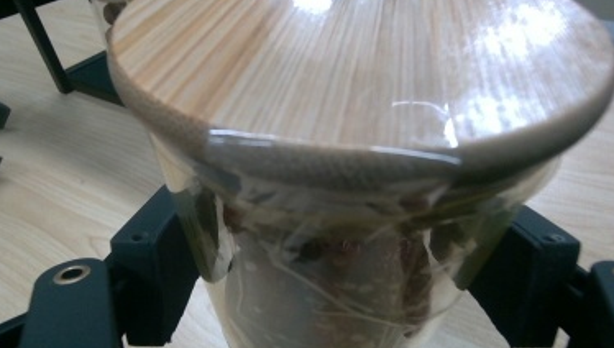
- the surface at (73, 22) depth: 49cm
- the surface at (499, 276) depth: 8cm
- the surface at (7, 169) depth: 26cm
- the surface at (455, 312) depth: 19cm
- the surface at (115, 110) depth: 33cm
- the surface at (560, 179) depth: 27cm
